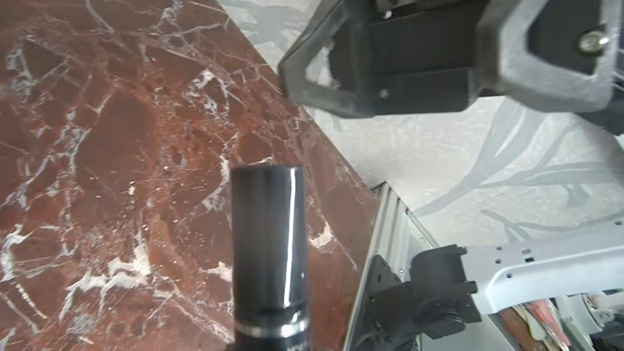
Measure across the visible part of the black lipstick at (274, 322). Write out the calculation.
Physical size ≈ 1.8 cm
Opposite edges: (235, 324), (310, 322)
Apparent size = sqrt((310 - 235)^2 + (324 - 322)^2) = 75 px
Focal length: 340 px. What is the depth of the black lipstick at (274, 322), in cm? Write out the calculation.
Depth = focal length * physical size / apparent size = 340 * 1.8 / 75 = 8.2 cm
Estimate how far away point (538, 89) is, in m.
0.103
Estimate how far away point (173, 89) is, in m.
0.463
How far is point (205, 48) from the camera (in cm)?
55.9
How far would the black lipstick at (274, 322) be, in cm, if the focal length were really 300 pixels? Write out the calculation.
Depth = focal length * physical size / apparent size = 300 * 1.8 / 75 = 7.2 cm
